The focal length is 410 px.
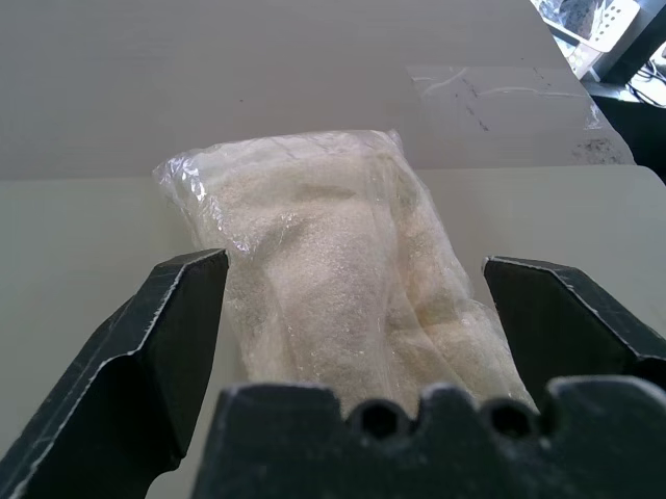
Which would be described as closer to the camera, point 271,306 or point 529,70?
point 271,306

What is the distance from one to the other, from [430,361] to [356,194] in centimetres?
5.5

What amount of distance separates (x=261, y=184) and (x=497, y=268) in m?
0.073

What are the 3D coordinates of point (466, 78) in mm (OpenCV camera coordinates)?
(85, -104, 249)

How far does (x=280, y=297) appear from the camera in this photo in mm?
119

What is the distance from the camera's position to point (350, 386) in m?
0.097

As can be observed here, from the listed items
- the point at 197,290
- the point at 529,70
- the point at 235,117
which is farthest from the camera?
the point at 529,70

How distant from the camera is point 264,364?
11.0cm

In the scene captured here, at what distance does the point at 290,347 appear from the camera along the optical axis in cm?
10.9

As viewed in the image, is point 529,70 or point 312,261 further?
point 529,70

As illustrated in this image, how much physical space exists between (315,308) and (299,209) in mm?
31

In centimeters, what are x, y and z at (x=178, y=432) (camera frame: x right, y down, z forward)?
(-2.4, 3.0, 6.6)

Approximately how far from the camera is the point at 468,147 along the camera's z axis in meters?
0.212

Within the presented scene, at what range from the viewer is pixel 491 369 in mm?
108

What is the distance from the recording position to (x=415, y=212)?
5.77 inches

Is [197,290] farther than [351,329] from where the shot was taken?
No

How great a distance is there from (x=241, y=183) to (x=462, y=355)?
3.24 inches

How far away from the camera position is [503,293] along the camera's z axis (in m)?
0.101

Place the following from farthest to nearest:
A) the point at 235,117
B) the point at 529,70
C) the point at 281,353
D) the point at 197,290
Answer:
the point at 529,70
the point at 235,117
the point at 281,353
the point at 197,290

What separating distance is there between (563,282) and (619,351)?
16 mm

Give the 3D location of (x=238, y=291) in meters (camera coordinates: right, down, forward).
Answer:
(-0.026, 0.012, 0.119)

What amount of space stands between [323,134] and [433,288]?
0.076m

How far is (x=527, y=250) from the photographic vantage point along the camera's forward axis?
17.6 centimetres
